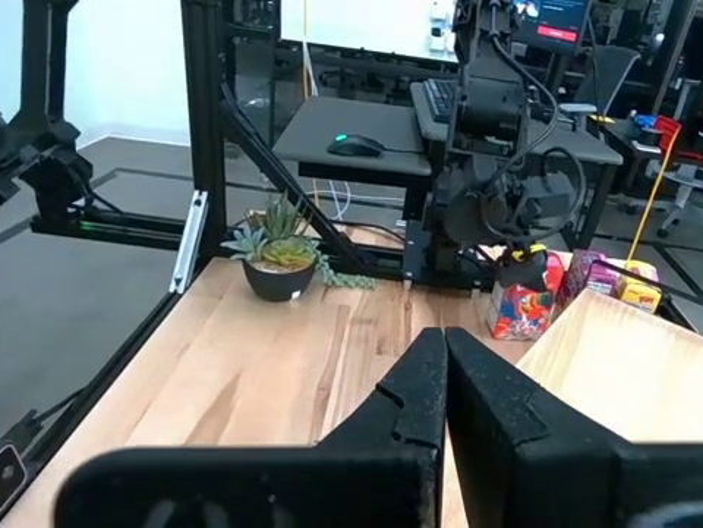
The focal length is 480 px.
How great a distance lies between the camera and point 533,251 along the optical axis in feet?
1.637

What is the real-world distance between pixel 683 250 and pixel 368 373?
3497 mm

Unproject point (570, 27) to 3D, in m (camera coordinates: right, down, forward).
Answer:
(0.470, -0.508, 0.970)

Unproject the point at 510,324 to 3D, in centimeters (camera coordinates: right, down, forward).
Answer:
(21.8, 8.3, 63.0)

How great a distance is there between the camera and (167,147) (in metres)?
3.871

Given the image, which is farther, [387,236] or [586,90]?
[586,90]

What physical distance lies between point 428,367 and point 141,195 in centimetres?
328.8

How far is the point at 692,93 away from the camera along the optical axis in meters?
2.033

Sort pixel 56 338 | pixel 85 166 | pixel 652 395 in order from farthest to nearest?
pixel 56 338
pixel 85 166
pixel 652 395

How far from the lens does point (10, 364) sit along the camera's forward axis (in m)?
1.734

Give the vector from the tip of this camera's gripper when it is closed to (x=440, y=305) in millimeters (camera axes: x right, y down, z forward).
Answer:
(112, 44, 595)

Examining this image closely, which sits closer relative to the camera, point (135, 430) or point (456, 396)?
point (456, 396)

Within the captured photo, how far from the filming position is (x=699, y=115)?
78.60 inches

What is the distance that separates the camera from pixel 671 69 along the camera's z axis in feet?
10.545

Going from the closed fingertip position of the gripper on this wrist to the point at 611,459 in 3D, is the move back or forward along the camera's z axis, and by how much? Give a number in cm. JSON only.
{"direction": "back", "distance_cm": 7.2}

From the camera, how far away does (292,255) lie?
0.660m

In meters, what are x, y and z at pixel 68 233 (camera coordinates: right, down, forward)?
(-0.444, -0.047, 0.797)

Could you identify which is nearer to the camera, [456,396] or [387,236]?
[456,396]

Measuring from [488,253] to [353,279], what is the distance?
250mm

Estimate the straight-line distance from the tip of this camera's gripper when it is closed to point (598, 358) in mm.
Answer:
349

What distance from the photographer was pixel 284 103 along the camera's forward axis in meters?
3.548

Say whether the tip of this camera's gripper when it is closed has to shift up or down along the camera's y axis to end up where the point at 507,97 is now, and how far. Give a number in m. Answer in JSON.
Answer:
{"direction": "up", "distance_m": 0.187}

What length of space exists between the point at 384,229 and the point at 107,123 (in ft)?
11.874

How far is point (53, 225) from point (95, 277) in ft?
5.218

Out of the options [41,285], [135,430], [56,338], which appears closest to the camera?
[135,430]

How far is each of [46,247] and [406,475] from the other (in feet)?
9.223

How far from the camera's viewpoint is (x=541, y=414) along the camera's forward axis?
0.063 m
